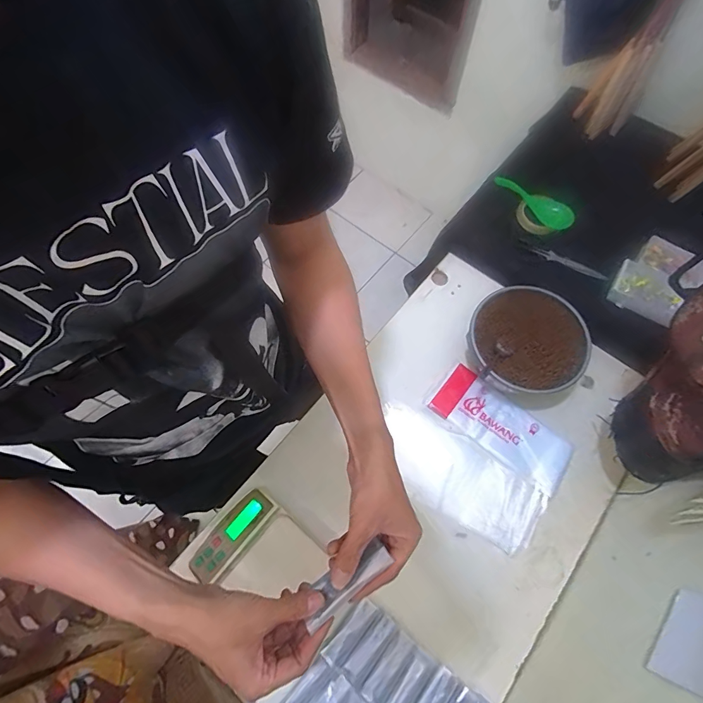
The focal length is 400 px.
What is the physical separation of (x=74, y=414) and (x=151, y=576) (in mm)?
185

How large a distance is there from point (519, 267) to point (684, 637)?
0.689 m

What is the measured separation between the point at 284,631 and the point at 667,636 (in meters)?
0.394

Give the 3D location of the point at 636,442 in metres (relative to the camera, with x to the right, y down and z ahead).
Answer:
(0.415, 0.132, 0.578)

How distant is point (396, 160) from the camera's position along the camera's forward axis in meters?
1.706

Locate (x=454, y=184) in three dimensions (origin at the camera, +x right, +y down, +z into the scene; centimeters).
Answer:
(41.3, -67.0, 159.5)

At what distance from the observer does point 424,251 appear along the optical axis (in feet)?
5.553

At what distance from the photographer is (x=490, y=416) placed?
0.714 metres

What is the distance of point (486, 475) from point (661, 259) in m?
0.609

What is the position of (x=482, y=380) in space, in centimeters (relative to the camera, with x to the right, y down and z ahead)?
(24.2, 5.3, 73.5)

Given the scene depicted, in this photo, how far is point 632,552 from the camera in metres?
0.562

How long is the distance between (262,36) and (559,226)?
0.818 m

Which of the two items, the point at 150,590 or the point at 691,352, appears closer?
the point at 150,590

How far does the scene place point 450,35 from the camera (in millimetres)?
1262

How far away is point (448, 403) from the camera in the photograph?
0.731 m

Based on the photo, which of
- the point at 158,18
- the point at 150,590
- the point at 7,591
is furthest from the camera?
the point at 7,591

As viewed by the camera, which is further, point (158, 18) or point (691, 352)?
point (691, 352)

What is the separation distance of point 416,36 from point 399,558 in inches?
64.61

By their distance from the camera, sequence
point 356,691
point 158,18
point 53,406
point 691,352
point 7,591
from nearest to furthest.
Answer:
1. point 158,18
2. point 53,406
3. point 691,352
4. point 356,691
5. point 7,591

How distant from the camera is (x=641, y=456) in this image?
57.1 cm

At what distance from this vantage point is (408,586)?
0.613 m

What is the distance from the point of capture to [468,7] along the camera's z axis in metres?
1.159

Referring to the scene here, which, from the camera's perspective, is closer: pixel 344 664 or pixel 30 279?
pixel 30 279
